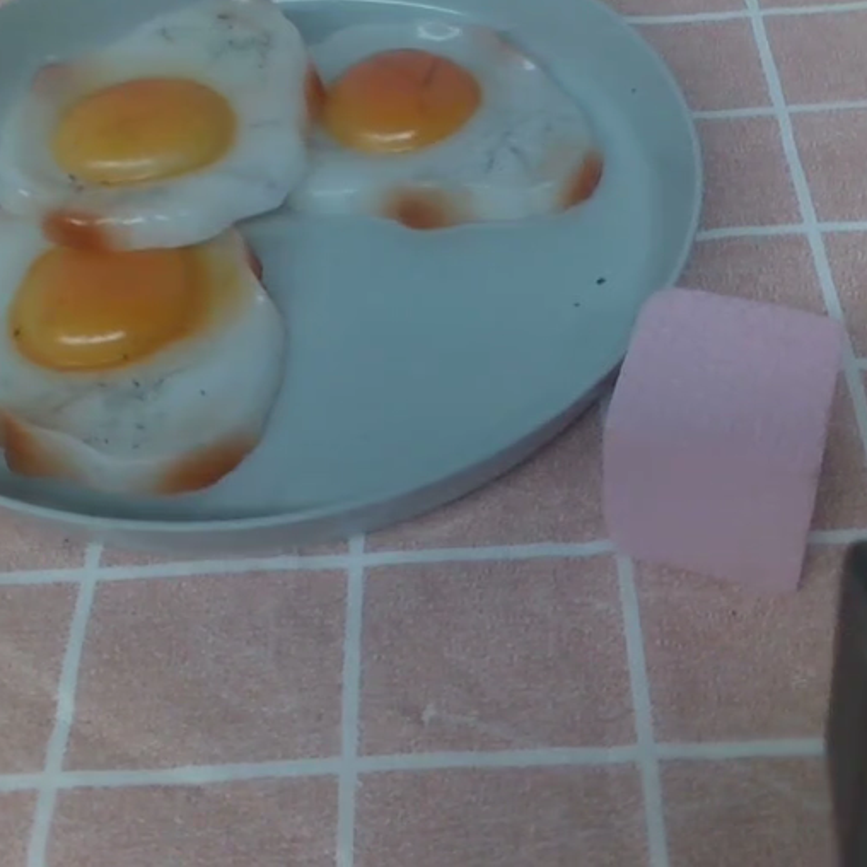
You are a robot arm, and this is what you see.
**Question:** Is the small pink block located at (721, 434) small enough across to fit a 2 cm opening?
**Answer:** no

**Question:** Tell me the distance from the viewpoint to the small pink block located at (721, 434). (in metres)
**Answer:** Around 0.248 m.

